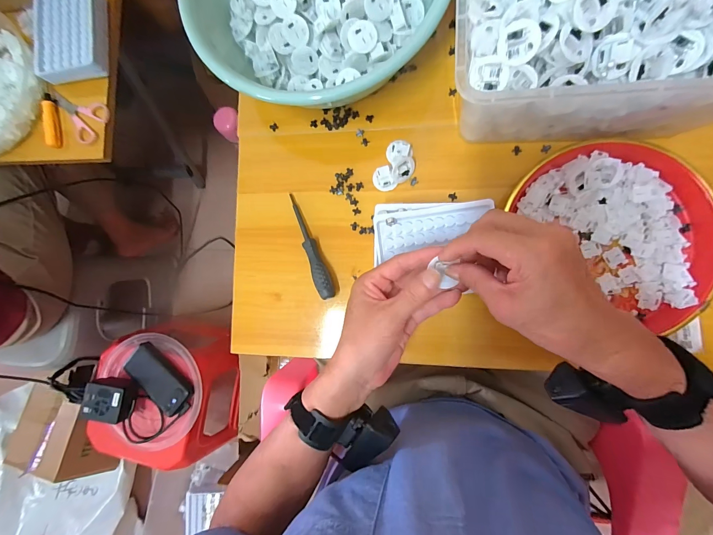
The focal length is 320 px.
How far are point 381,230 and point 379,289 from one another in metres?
0.09

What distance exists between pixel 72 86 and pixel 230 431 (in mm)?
727

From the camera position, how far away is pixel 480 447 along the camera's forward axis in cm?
30.3

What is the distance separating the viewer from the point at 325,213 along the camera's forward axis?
41.8cm

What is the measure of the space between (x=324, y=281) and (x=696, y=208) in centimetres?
41.4

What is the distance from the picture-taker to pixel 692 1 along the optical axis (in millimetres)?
230

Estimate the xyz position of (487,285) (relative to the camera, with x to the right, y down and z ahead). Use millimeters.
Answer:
(104, 14, 255)

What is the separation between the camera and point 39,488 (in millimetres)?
782

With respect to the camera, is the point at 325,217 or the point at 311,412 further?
the point at 325,217

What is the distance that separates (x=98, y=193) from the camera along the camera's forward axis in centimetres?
74.0

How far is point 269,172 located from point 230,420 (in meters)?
0.65

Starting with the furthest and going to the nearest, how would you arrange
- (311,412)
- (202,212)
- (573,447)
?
(202,212) → (573,447) → (311,412)

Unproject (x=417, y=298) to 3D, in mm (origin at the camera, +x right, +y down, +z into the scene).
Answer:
(52, 27, 276)

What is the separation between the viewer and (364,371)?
0.29 meters

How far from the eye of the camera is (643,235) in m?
0.35

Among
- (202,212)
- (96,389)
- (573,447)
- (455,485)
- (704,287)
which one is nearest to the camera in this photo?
(455,485)

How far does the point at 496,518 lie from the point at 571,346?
13.1cm

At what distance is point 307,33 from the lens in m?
0.37

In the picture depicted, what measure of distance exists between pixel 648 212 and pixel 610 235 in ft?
0.14

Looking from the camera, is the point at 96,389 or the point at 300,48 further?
the point at 96,389

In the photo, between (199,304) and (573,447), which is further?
(199,304)

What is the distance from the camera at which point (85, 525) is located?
0.74 meters

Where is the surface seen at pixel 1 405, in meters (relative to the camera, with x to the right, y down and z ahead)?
(-0.814, 0.316, 0.736)
